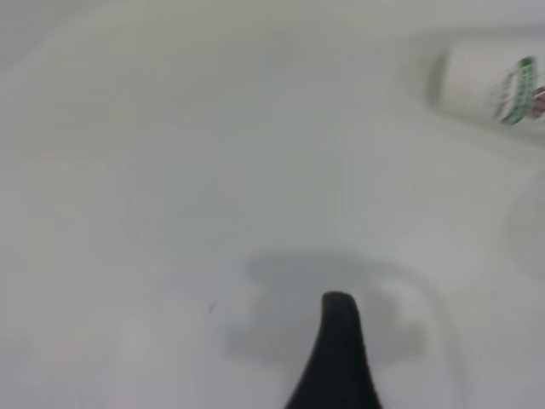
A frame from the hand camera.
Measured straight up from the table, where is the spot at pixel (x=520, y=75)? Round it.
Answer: 0.06 m.
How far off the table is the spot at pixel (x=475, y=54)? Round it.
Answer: 0.05 m.
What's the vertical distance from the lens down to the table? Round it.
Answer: 0.47 m.
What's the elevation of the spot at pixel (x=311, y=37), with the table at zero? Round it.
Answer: 0.00 m.
